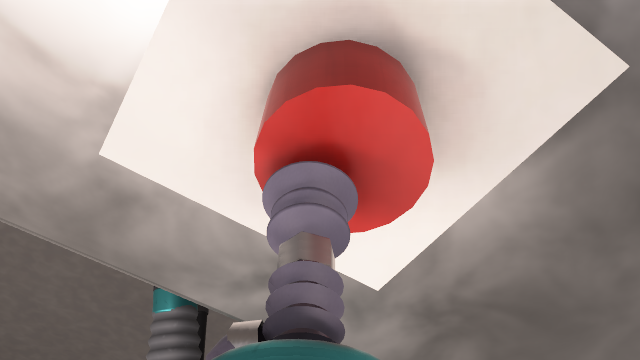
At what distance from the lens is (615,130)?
0.18 metres

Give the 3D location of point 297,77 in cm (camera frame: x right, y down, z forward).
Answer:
(-0.6, -2.7, 12.6)

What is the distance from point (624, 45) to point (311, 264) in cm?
13.7

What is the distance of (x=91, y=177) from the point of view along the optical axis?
202 millimetres

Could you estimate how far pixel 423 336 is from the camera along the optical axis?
0.26 meters

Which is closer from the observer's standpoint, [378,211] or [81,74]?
[378,211]

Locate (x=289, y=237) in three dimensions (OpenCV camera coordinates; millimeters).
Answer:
(-7, 13, 111)

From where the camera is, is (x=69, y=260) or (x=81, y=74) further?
(x=69, y=260)

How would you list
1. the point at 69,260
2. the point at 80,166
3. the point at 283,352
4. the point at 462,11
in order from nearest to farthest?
the point at 283,352, the point at 462,11, the point at 80,166, the point at 69,260

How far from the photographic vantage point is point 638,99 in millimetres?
172

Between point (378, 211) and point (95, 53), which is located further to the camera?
point (95, 53)

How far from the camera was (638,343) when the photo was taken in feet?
0.84

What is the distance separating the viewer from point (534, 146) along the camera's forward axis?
0.16 m

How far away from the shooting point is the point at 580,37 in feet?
0.44

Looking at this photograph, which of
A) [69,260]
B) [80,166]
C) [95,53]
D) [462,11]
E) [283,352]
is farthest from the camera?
[69,260]

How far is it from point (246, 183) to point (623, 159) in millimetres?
146

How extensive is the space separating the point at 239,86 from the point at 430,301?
0.15m

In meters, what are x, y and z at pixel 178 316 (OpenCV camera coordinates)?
(-0.236, 0.228, 0.799)

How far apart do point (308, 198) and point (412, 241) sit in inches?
3.24

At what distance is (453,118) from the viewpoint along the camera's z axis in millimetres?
151

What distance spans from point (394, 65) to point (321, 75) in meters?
0.03

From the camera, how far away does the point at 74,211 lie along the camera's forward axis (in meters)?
0.21
